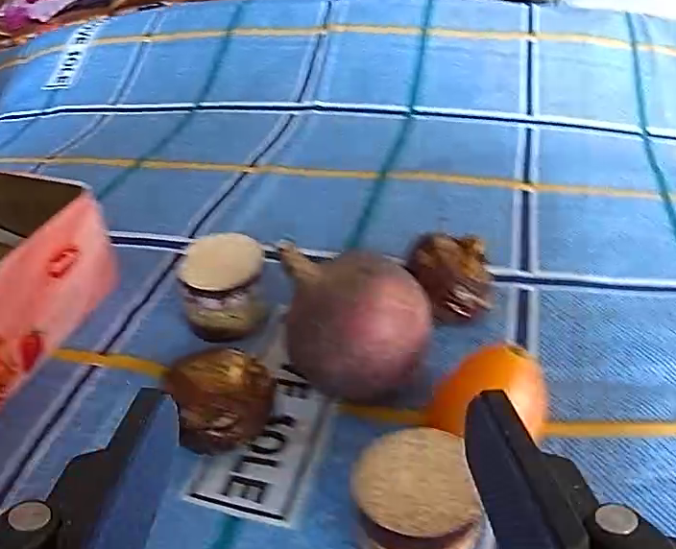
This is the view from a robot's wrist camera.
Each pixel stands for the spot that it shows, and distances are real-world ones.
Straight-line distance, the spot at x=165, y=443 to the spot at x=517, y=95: 0.334 m.
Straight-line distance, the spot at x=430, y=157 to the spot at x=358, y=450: 0.197 m.
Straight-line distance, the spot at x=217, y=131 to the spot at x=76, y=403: 0.232 m.
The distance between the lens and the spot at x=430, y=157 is 0.328 m.
